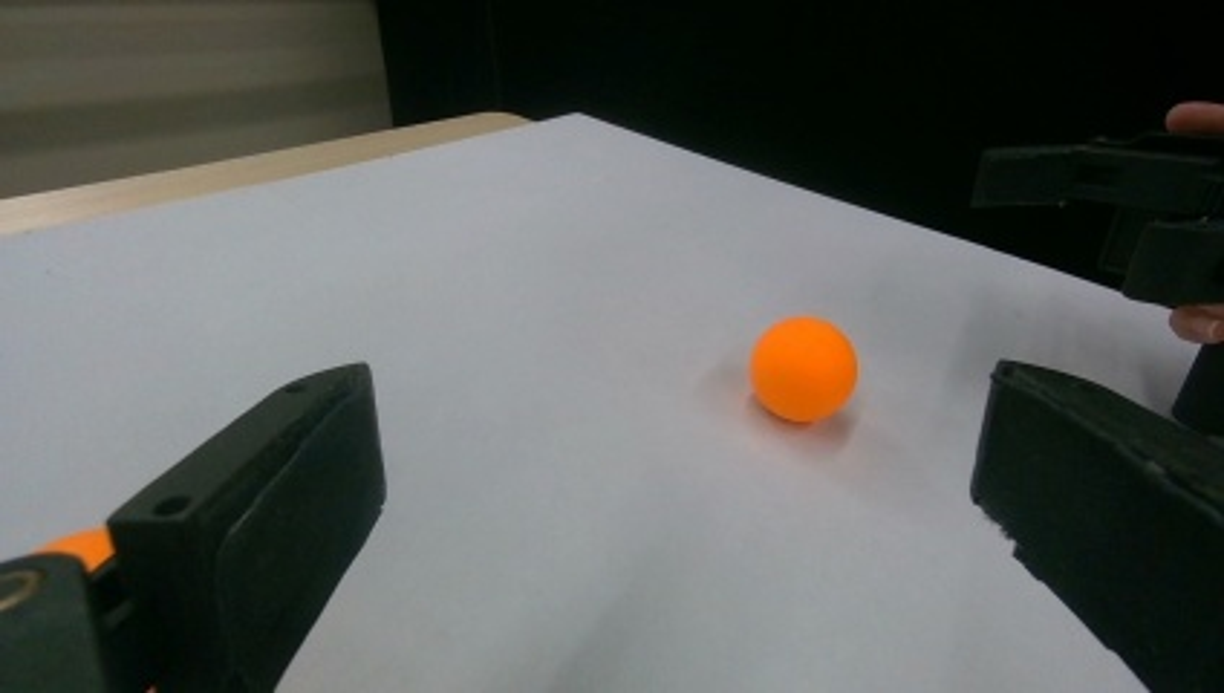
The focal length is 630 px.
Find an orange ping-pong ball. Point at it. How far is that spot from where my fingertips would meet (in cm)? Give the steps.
Where the fingertips would meet: pixel (665, 388), depth ≈ 11.4 cm
Orange ping-pong ball: pixel (803, 362), depth ≈ 22.5 cm
Forward = object depth − fingertip depth = 22.5 − 11.4 = 11.1 cm
Right of the fingertips ≈ 5.9 cm
Down from the fingertips ≈ -0.2 cm
Straight-line distance = √(forward² + right² + down²) = √(11.1² + 5.9² + (-0.2)²) = 12.6 cm
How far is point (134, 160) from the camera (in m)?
1.256
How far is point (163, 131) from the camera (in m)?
1.274
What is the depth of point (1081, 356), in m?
0.314
